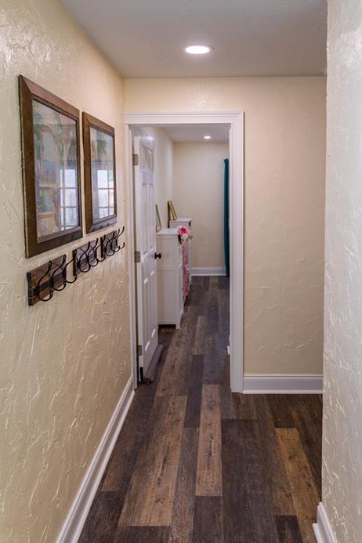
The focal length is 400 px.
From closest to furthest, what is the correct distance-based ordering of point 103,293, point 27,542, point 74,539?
point 27,542 < point 74,539 < point 103,293

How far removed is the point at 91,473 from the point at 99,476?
0.41 ft

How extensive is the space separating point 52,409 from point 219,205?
5.32m

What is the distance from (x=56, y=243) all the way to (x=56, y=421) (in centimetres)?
69

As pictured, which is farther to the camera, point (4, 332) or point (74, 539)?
point (74, 539)

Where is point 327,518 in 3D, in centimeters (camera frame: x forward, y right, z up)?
(174, 60, -98)

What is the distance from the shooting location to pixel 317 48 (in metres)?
2.01

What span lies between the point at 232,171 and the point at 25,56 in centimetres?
170

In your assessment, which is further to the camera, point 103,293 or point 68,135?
point 103,293

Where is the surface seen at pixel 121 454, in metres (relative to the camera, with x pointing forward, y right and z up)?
(2.46, -0.33, -1.01)

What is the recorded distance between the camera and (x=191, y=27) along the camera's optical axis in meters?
1.73

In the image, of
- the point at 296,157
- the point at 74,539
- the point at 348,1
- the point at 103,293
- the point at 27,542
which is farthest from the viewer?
the point at 296,157

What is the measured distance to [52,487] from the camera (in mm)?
1669

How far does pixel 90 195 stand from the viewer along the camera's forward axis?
6.36 feet

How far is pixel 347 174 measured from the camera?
1310mm

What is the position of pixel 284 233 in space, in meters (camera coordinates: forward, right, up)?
(2.80, 0.74, 0.29)

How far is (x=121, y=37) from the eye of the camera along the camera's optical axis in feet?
6.11

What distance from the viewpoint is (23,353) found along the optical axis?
1.36 meters

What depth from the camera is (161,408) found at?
292 cm

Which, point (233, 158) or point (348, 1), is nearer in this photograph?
point (348, 1)

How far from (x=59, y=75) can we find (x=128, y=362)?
199cm

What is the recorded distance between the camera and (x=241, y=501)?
2.07m

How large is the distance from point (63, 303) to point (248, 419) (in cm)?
163
